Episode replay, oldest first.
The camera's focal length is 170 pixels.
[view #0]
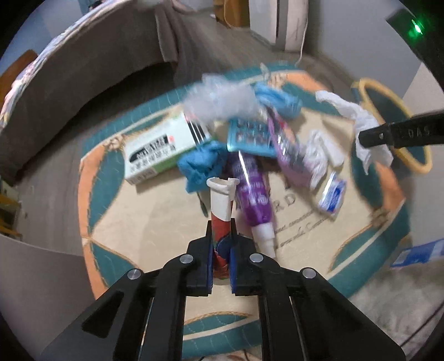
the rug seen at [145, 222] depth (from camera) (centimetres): 20.2
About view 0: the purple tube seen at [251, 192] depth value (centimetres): 17.5
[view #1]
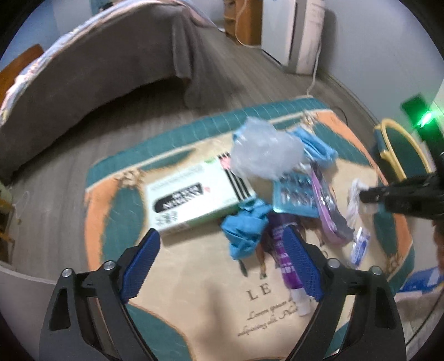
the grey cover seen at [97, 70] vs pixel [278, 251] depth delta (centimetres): 25.7
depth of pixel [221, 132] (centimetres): 26.4
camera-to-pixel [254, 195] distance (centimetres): 18.5
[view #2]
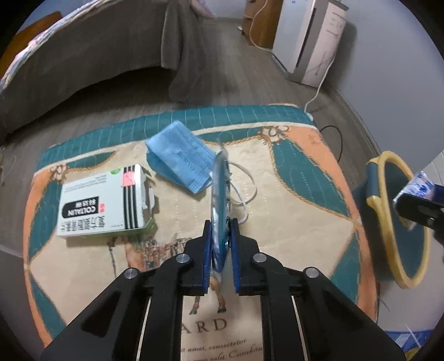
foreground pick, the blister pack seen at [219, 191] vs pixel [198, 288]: pixel [198, 288]
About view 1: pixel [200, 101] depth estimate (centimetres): 67.2
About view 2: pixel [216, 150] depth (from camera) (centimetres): 20.6
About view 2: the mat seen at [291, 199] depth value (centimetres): 18.2
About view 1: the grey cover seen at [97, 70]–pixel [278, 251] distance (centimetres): 81.6
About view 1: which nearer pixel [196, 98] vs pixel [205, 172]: pixel [205, 172]
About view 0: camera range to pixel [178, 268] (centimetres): 6.7
